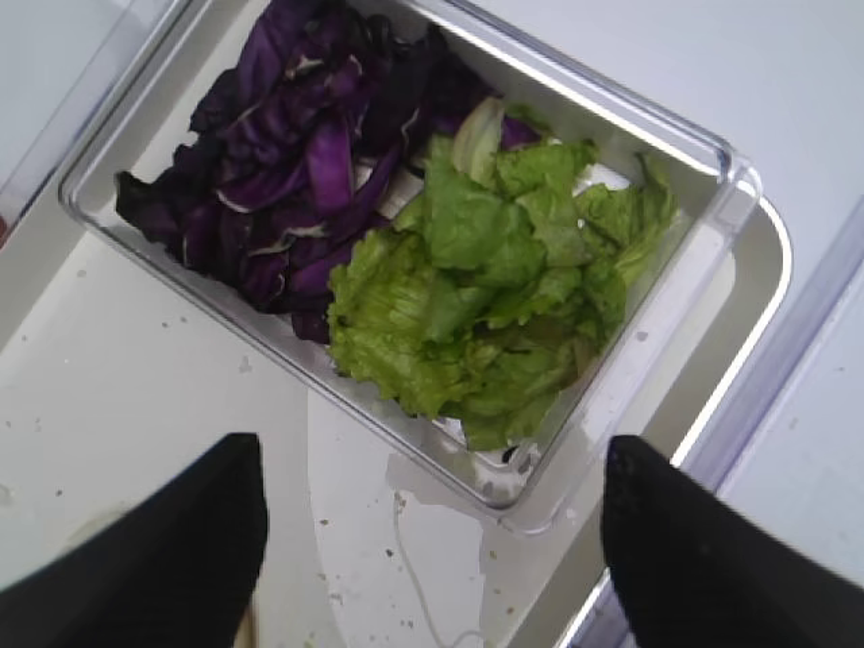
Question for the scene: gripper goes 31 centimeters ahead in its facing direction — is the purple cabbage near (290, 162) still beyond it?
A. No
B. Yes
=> A
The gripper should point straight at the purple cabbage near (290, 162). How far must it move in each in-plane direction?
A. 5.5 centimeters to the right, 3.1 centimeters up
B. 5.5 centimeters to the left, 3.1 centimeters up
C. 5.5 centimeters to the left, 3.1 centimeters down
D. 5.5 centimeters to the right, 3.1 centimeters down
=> B
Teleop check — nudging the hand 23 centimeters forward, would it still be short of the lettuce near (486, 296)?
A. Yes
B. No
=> B
